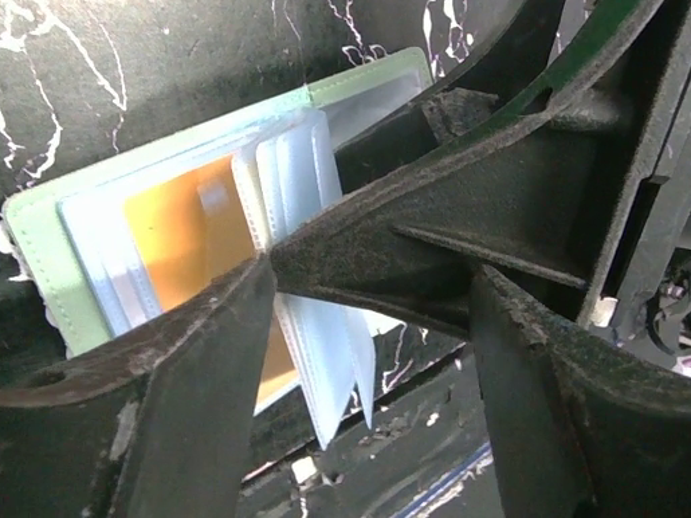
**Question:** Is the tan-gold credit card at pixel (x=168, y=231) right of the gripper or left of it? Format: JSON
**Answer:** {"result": "left"}

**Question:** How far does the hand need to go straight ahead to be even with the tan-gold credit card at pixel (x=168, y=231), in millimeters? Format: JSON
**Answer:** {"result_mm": 28}

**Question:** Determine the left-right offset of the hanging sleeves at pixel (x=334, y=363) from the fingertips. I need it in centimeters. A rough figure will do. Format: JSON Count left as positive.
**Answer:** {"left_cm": 1}

